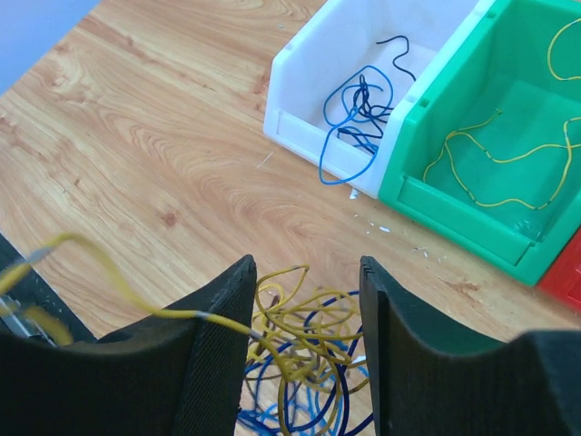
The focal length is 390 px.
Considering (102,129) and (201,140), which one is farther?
(102,129)

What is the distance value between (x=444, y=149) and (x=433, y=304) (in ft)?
0.42

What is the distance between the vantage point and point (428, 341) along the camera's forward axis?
0.223 ft

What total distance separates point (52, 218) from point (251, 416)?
29.2 centimetres

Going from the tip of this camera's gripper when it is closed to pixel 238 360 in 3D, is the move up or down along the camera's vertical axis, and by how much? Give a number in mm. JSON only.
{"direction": "down", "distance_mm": 25}

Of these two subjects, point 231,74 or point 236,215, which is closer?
point 236,215

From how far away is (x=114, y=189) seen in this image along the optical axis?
0.41 m

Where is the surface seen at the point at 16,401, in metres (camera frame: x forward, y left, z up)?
(0.041, 0.027, -0.018)

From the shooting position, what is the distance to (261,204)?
0.35m

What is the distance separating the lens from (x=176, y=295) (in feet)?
1.12

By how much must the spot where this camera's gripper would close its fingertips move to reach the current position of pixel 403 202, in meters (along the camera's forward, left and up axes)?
(0.126, -0.074, 0.030)

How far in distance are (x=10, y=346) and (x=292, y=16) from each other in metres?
0.47

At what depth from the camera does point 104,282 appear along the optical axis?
36.8 centimetres

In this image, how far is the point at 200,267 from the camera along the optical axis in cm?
34.4

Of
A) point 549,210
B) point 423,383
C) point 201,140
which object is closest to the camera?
point 423,383

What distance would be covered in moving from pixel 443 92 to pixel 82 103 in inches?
16.56

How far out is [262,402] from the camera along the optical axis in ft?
0.93

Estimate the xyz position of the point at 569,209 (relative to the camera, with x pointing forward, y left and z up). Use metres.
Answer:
(0.206, -0.157, 0.005)

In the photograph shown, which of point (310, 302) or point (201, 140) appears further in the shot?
point (201, 140)

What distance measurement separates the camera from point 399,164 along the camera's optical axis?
0.869ft

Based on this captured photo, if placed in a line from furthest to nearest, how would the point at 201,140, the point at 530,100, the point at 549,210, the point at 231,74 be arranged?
the point at 231,74
the point at 201,140
the point at 530,100
the point at 549,210

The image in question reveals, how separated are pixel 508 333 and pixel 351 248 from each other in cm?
12.7

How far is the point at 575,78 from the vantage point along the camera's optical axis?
0.919 ft

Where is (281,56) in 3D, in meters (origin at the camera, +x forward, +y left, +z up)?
(0.307, 0.006, 0.127)

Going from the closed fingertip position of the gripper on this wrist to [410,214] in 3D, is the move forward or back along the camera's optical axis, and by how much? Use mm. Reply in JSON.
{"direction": "forward", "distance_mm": 126}

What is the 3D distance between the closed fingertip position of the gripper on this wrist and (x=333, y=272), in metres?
0.16

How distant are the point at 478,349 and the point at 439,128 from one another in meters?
0.25
